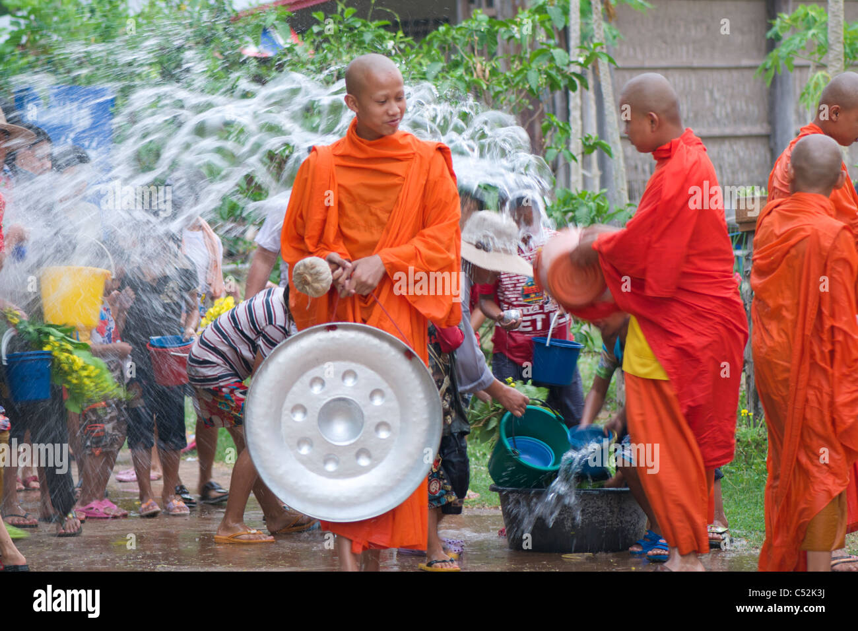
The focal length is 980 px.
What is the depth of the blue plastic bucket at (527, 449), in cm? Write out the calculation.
Endpoints: (506, 439), (554, 455)
True size: about 23.7 cm
Apparent size = sqrt((554 - 506)^2 + (455 - 439)^2) = 51 px
Depth = focal length * true size / apparent size = 980 * 23.7 / 51 = 455.4 cm
